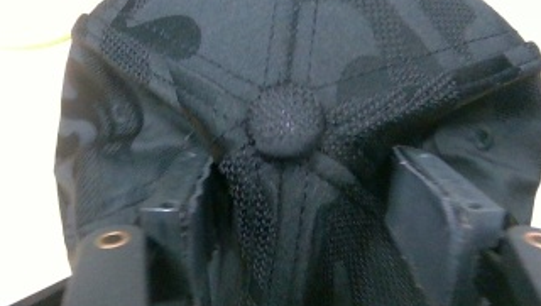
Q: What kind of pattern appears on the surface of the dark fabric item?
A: The fabric bears a camouflage-like pattern of dark, irregular patches, some of them filled with small dots.
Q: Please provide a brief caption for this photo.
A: A close-up view of a dark patterned cap with a round button on top, positioned near gripper fingers.
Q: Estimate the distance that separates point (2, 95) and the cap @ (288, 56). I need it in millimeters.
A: My estimate is 221 millimeters.
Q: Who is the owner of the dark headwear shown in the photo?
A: The photo does not reveal this.
